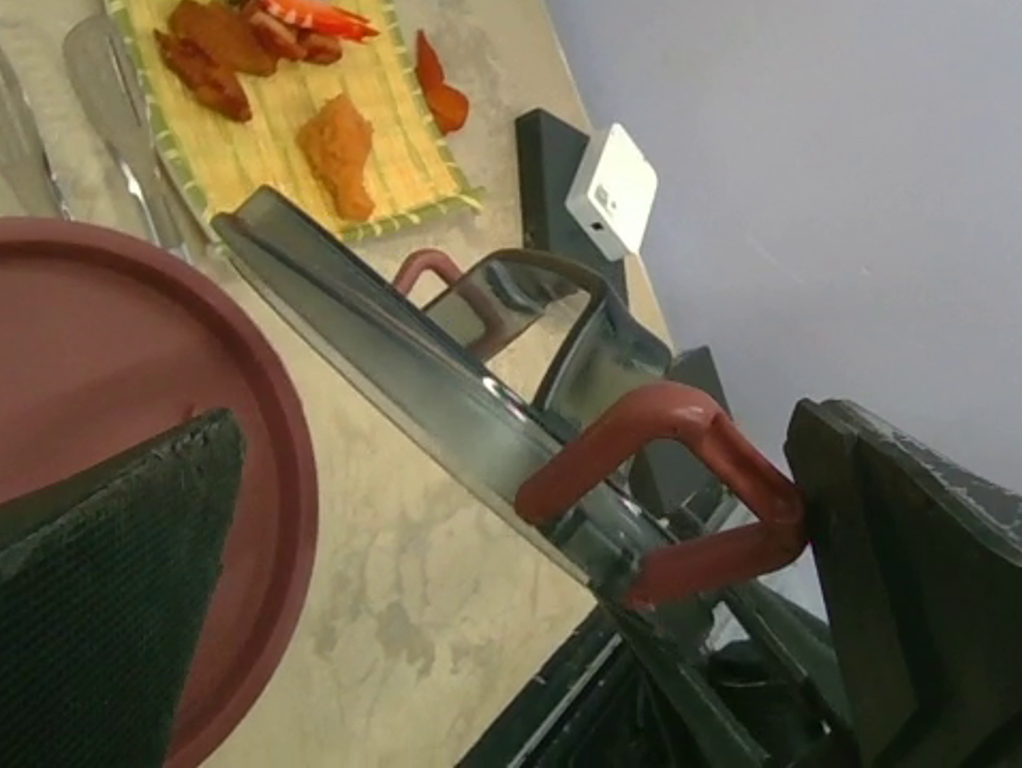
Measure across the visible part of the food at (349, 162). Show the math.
True size ≈ 6.2 cm
Opposite edges: (319, 110), (375, 206)
Size in the image = √((375 − 319)² + (206 − 110)²) = 111 px
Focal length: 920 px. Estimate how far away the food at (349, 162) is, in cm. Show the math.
Distance = focal length × true size ÷ size in the image = 920 × 6.2 ÷ 111 = 51.4 cm
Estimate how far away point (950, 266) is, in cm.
75.7
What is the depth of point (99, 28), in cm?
44.1
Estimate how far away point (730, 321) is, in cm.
86.9
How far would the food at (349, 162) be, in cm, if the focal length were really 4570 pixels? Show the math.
Distance = focal length × true size ÷ size in the image = 4570 × 6.2 ÷ 111 = 255.3 cm
